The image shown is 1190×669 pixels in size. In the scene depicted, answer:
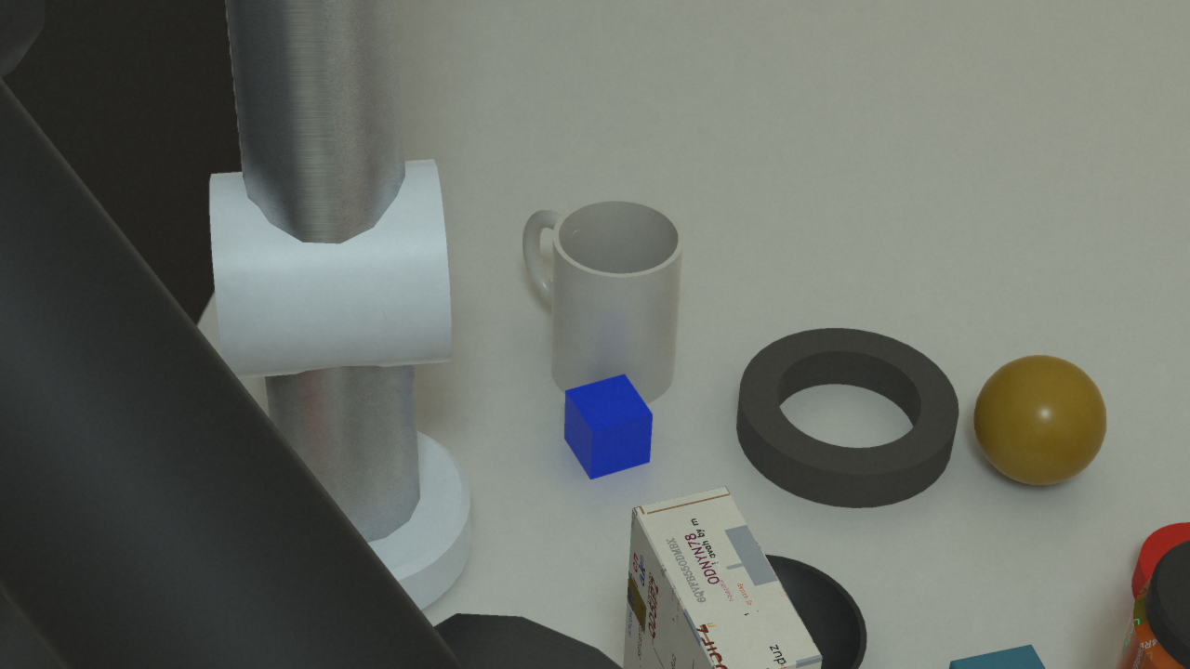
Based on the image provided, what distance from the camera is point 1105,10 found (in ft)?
4.461

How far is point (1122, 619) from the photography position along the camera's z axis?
3.004ft

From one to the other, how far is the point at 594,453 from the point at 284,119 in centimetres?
28.5

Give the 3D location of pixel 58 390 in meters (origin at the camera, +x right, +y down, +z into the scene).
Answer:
(-0.110, 0.012, 0.388)

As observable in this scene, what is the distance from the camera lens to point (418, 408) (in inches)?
40.04

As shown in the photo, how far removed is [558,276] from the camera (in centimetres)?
98.6

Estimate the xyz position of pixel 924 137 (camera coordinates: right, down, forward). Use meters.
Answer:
(0.213, -0.127, 1.229)

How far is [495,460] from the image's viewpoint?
38.90 inches

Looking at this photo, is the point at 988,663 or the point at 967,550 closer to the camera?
the point at 988,663

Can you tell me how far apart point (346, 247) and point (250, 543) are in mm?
397

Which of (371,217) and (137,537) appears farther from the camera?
(371,217)

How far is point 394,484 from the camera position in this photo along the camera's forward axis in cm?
88.1

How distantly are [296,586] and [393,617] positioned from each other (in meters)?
0.026

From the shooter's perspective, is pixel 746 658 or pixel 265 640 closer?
pixel 265 640

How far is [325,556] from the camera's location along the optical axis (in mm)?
407

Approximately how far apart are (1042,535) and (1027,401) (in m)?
0.070

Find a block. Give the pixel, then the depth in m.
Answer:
[608, 426], 0.960 m

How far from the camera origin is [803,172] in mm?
1195
